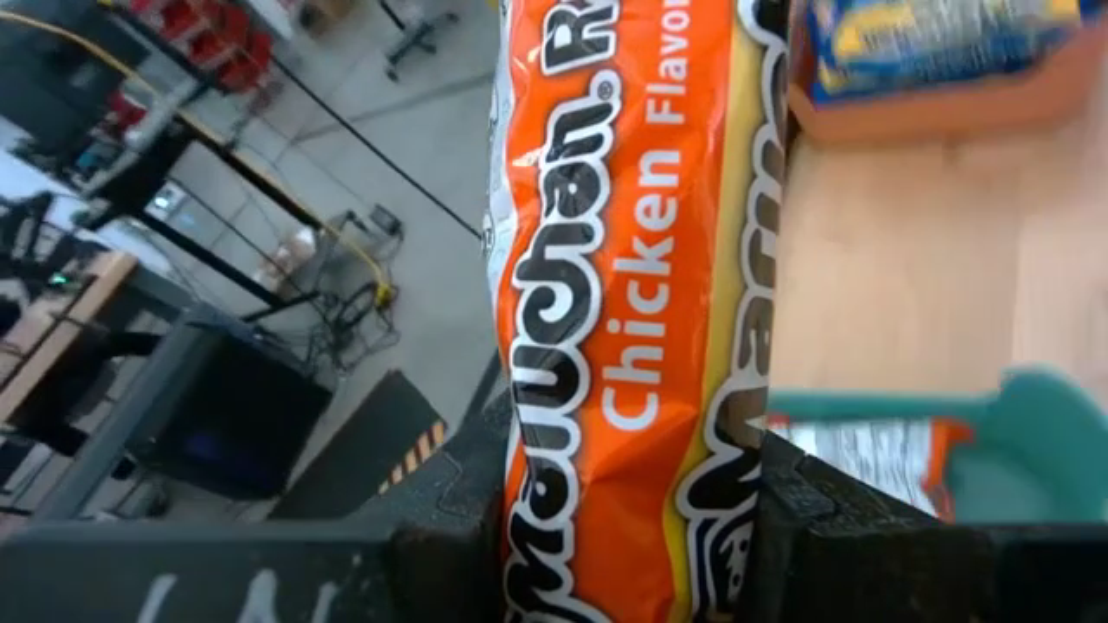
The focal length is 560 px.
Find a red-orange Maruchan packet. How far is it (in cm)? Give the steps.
Pixel: (641, 113)
Endpoints: (494, 307), (770, 313)
Apparent size = √((770 − 494)² + (313 − 307)²) = 276 px
Physical size ≈ 3.4 cm
Depth = focal length × physical size ÷ apparent size = 560 × 3.4 ÷ 276 = 6.9 cm
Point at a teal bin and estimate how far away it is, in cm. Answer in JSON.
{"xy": [1025, 475], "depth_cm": 26.5}
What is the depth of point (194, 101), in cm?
225.6
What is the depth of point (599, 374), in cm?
6.3
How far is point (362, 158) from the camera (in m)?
3.48
